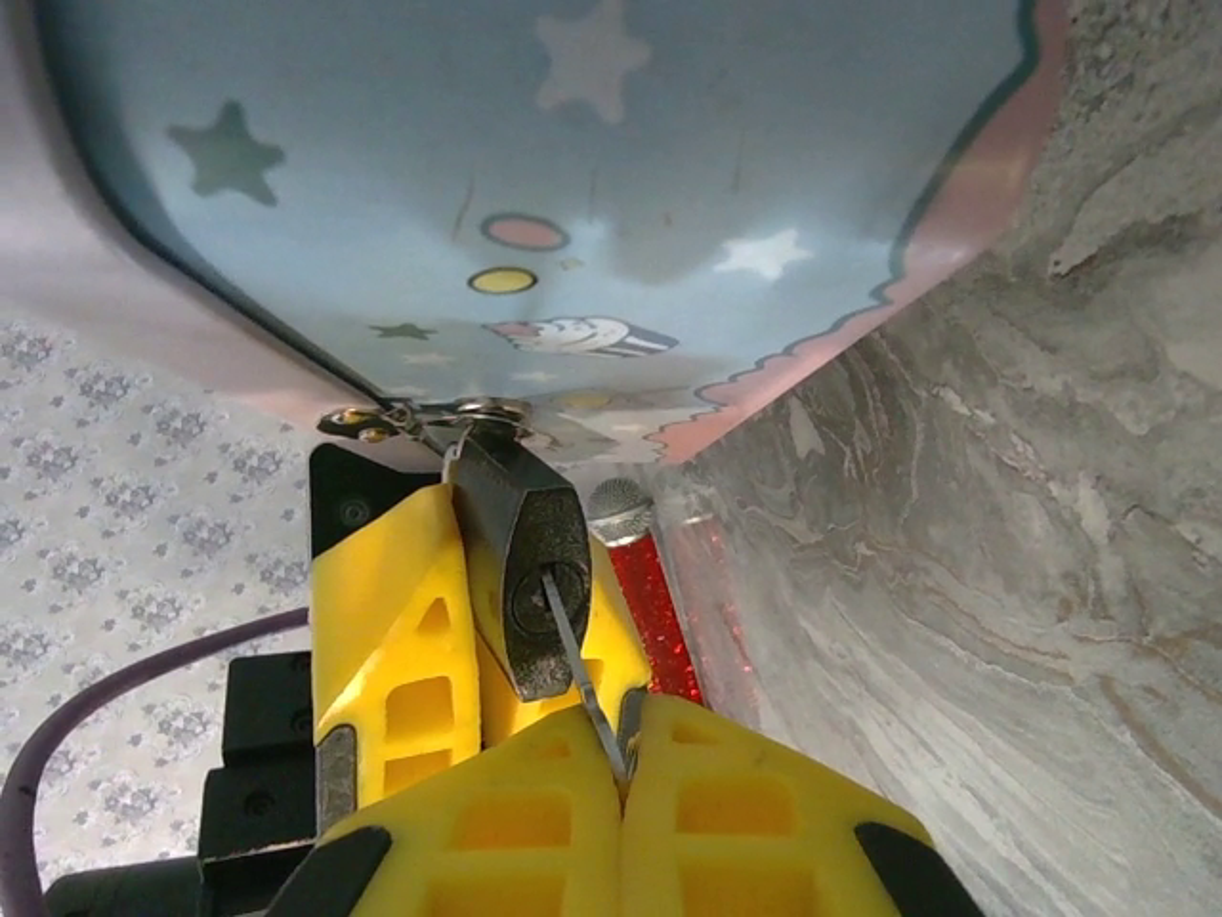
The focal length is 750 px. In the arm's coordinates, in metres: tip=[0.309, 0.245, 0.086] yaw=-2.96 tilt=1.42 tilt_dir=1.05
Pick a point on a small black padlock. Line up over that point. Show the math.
Small black padlock: at (522, 556)
Spot straight below the gripper: (1137, 604)
Error right in the image ≈ -0.026 m
Error up in the image ≈ -0.004 m
Image right, in the arm's axes = (cos(yaw), sin(yaw)) = (cos(-2.96), sin(-2.96)) = (-0.984, -0.181)
Image up, in the arm's axes = (-sin(yaw), cos(yaw)) = (0.181, -0.984)
Move = error right × image right + error up × image up = -0.026 × (-0.984, -0.181) + (-0.004) × (0.181, -0.984) = (0.025, 0.009) m
Goal = tip + move = (0.309, 0.245) + (0.025, 0.009) = (0.334, 0.254) m
Length of the move = √(0.025² + 0.009²) = 0.027 m
Lined up before moving (within 0.02 m)? 0.027 ≥ 0.02, so no
